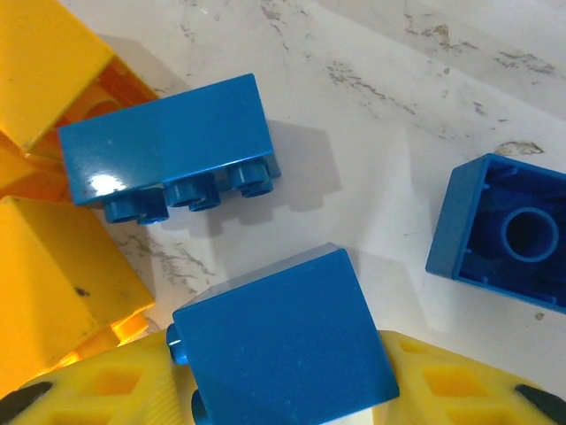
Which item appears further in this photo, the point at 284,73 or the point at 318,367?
the point at 284,73

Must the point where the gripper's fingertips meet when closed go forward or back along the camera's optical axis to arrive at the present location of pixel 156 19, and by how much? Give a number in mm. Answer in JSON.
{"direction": "forward", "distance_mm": 21}

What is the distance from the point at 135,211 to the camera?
8.5 centimetres

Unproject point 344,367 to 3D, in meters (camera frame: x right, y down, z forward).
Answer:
(0.012, 0.030, 0.069)

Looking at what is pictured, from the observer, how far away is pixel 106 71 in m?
0.083

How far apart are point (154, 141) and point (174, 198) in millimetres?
14

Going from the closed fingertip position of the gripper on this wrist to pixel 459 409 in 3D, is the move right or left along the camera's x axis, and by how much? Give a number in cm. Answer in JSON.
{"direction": "right", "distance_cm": 2.9}

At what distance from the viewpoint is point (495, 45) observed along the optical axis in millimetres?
107

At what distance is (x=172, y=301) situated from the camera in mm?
108

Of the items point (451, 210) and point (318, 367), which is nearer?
point (318, 367)

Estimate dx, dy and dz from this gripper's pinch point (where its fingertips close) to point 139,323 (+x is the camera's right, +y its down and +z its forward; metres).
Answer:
(-0.043, -0.004, 0.009)

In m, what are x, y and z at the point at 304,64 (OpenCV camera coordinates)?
(0.007, -0.048, 0.110)

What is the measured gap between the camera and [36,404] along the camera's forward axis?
0.188 feet

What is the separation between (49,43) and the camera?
8.1 cm

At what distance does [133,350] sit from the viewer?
77 millimetres

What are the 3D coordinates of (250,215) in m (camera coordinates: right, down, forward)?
(-0.010, 0.000, 0.108)

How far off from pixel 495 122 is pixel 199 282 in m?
0.104

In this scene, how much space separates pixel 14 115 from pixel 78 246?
0.034 meters

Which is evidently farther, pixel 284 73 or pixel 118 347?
pixel 284 73

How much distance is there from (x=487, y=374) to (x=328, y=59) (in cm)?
9.4

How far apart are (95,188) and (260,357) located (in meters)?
0.052

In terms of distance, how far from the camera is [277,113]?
11.0cm

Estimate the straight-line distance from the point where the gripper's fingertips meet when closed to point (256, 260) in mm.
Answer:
28

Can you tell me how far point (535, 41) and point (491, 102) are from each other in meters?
0.023

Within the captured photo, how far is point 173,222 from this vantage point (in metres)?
0.109
